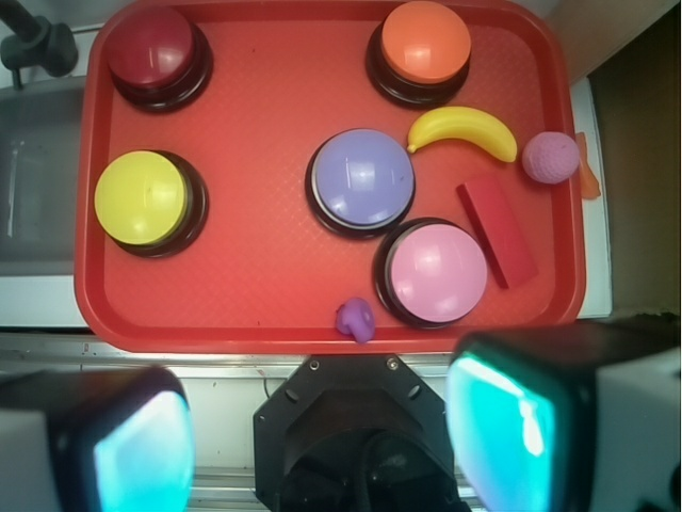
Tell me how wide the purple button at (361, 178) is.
7.8 cm

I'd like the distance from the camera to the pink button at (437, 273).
25.3 cm

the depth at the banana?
27.0 cm

